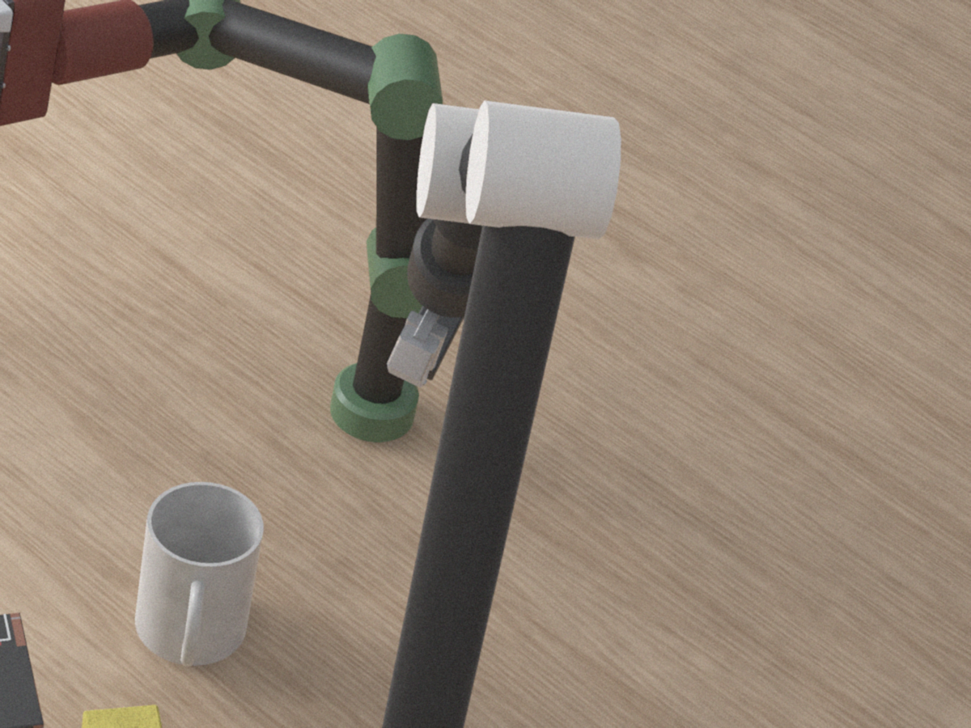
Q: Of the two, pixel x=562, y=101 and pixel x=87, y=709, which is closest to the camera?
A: It's pixel x=87, y=709.
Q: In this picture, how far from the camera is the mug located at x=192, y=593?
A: Roughly 164 cm.
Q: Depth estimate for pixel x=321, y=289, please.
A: Its depth is about 207 cm.
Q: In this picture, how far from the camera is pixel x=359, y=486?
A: I'd estimate 189 cm.
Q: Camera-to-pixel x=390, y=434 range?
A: That's 193 cm.
